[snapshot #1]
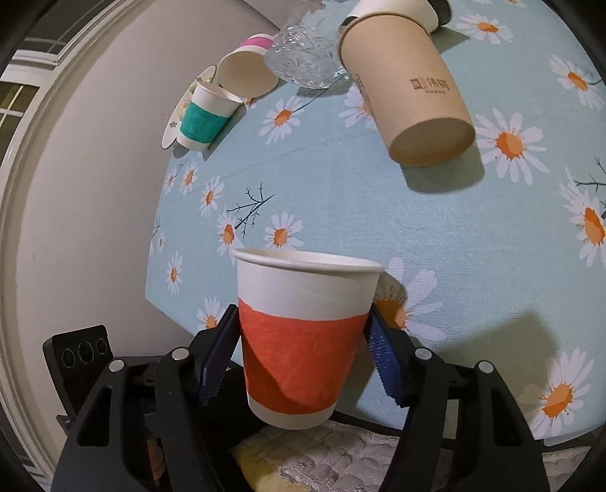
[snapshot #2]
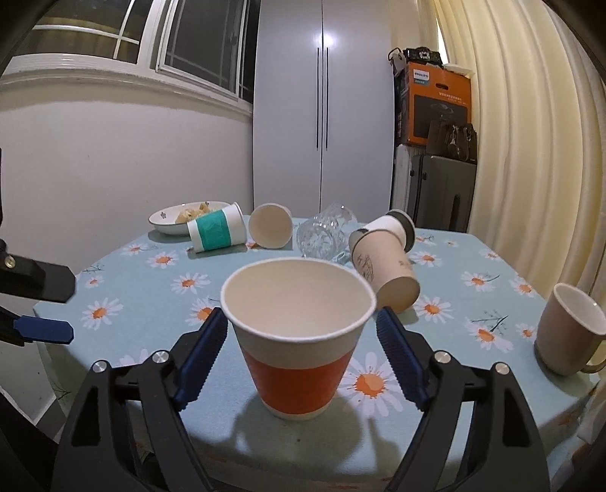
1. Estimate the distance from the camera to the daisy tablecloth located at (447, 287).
28 cm.
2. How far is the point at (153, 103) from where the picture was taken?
62 cm.
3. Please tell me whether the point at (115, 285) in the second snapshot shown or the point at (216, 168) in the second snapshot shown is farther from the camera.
The point at (216, 168) in the second snapshot shown.
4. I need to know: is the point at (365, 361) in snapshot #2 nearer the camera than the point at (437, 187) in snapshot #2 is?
Yes.
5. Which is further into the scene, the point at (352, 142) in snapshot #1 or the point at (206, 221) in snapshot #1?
The point at (206, 221) in snapshot #1.
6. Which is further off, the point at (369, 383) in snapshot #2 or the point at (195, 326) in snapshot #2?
The point at (195, 326) in snapshot #2.
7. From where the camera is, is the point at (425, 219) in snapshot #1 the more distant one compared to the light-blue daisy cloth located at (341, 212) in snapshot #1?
No.
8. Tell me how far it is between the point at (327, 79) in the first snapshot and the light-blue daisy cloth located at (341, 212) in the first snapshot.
14 cm.
